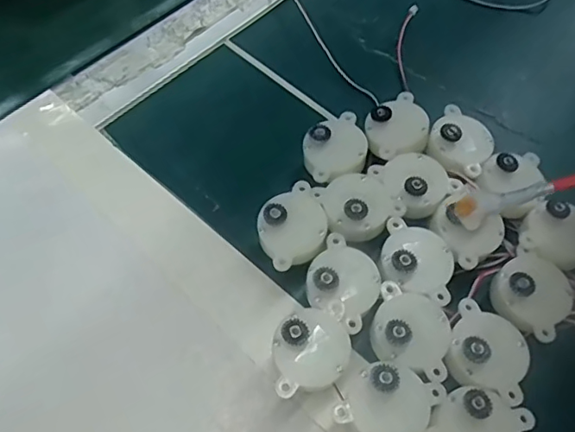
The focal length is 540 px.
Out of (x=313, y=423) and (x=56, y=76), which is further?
(x=56, y=76)

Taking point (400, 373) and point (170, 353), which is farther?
point (170, 353)

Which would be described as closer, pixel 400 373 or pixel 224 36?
pixel 400 373

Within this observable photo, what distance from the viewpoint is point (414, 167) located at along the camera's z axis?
271mm

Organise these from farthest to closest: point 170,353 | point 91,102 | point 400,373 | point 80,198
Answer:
point 91,102, point 80,198, point 170,353, point 400,373

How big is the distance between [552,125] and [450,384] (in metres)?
0.181

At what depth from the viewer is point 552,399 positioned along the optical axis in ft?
0.997

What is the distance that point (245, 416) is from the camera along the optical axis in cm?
23.4

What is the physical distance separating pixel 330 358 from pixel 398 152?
111mm

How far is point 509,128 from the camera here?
31.9cm

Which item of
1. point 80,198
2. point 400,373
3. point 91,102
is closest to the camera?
point 400,373

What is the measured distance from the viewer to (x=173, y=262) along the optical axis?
0.267 m

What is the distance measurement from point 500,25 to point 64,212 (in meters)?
0.297

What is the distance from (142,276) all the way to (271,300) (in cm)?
6.3

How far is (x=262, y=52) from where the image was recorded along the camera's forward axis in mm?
335

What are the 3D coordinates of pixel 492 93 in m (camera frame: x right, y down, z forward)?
(0.124, -0.074, 0.332)

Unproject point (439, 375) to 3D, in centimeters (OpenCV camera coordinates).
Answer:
(6.2, 6.5, 22.3)

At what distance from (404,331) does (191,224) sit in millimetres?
119

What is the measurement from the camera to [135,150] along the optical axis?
11.71 inches

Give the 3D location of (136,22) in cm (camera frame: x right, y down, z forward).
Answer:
(-9.6, -12.2, 34.2)

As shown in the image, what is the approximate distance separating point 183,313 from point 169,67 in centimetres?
15.5

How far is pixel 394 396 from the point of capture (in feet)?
0.715

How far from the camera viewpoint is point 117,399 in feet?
0.768
